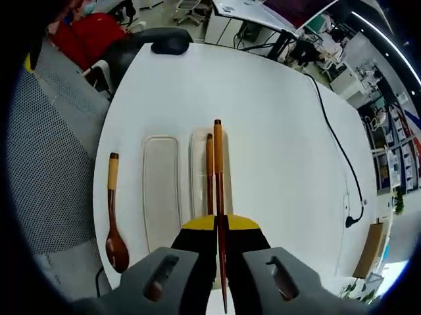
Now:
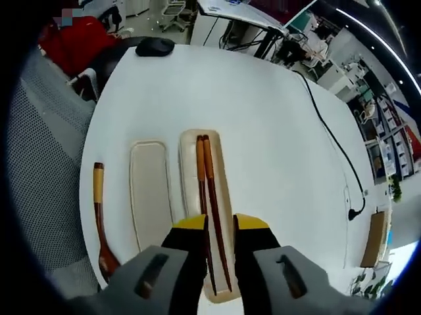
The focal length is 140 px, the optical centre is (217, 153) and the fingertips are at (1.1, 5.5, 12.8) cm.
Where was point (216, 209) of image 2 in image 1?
[221, 205]
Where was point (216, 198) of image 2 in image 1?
[222, 195]
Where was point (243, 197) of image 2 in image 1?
[246, 195]
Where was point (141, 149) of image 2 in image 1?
[155, 144]
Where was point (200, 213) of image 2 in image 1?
[207, 209]
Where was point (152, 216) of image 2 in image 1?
[161, 206]
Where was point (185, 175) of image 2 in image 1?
[194, 171]
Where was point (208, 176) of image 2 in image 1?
[216, 173]
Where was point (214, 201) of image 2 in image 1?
[220, 197]
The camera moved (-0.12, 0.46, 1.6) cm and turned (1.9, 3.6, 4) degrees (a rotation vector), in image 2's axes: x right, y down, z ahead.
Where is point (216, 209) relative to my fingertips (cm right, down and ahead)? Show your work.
Same point in image 1: (221, 205)
Lens distortion: small
With the camera's turn undone = (221, 205) rotated by (-1.9, -3.6, -4) degrees = (216, 210)
Parallax in y = 210 - 209 = 1 px, too small to triangulate
Estimated depth ≈ 16.2 cm
Right of the camera ≈ -0.2 cm
Down from the camera ≈ 6.9 cm
Offset = (right, down, depth) - fingertips = (-0.2, 6.9, 16.2) - (1.1, 5.5, 12.8) = (-1.3, 1.4, 3.4) cm
Would the fingertips close on that exact spot? no
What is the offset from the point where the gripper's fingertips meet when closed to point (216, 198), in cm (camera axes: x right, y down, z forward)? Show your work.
Same point in image 1: (222, 195)
Lens distortion: small
With the camera's turn undone = (222, 195) rotated by (-1.9, -3.6, -4) degrees = (216, 200)
Parallax in y = 200 - 198 = 2 px, too small to triangulate
Estimated depth ≈ 16.8 cm
Right of the camera ≈ -0.1 cm
Down from the camera ≈ 5.6 cm
Offset = (right, down, depth) - fingertips = (-0.1, 5.6, 16.8) - (1.1, 5.5, 12.8) = (-1.2, 0.1, 4.0) cm
Would the fingertips close on that exact spot? no
